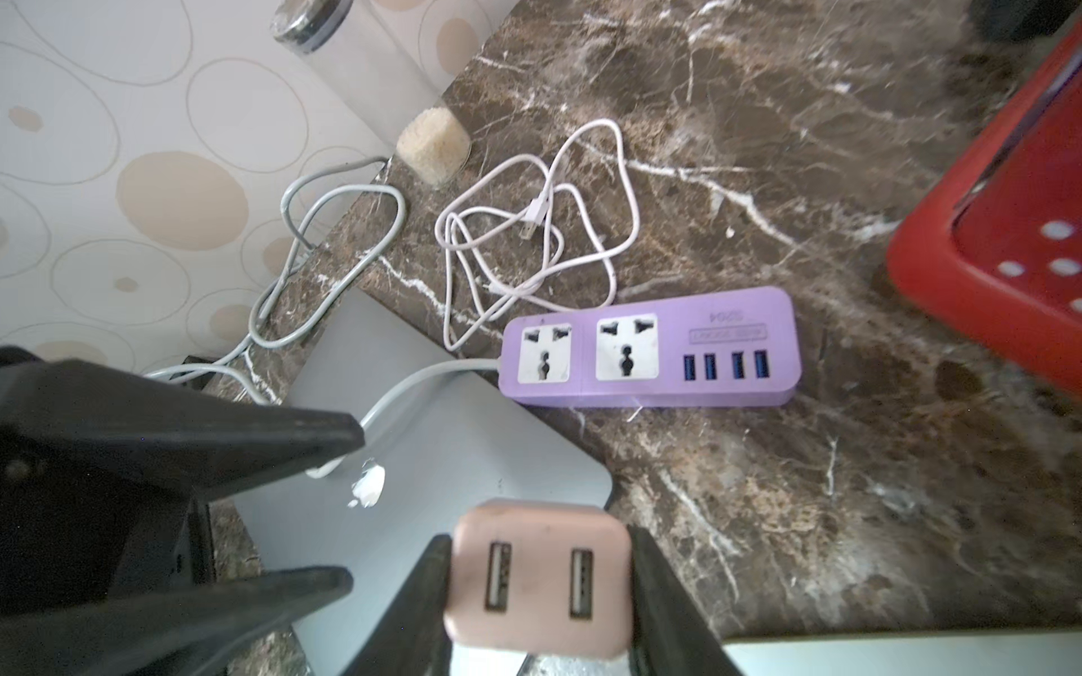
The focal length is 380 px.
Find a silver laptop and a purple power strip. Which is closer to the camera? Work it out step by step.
Silver laptop: at (460, 447), depth ≈ 25.4 cm
Purple power strip: at (693, 350), depth ≈ 19.1 cm
Compare the depths: 19.1 < 25.4
Answer: purple power strip
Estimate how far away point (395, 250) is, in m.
0.377
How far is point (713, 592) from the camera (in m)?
0.181
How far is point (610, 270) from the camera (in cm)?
25.2
